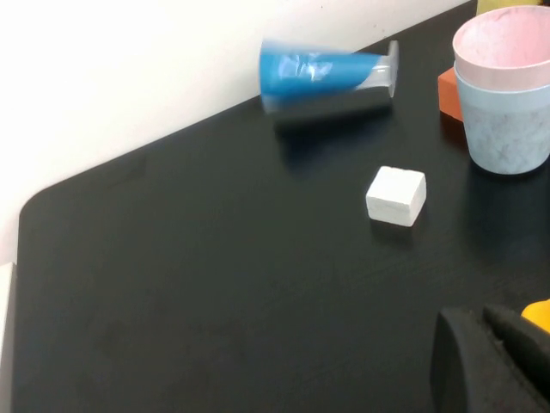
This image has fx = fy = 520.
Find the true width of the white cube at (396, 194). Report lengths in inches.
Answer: approximately 1.8 in
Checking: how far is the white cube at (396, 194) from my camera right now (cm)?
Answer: approximately 40.2 cm
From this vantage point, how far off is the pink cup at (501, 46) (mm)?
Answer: approximately 388 mm
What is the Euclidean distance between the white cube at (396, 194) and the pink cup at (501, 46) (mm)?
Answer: approximately 131 mm
